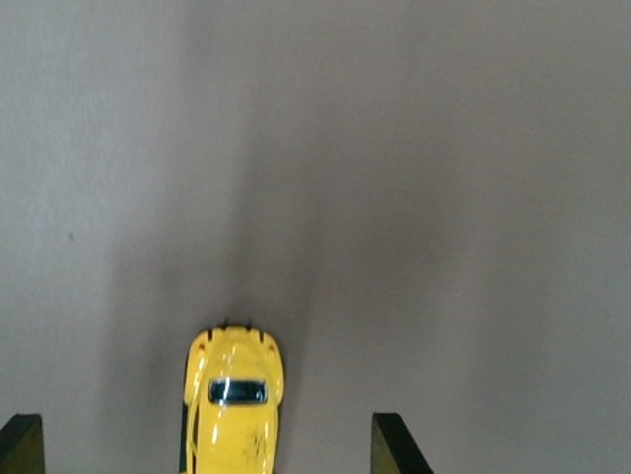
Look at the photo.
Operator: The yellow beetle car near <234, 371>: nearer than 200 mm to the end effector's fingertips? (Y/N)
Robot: Y
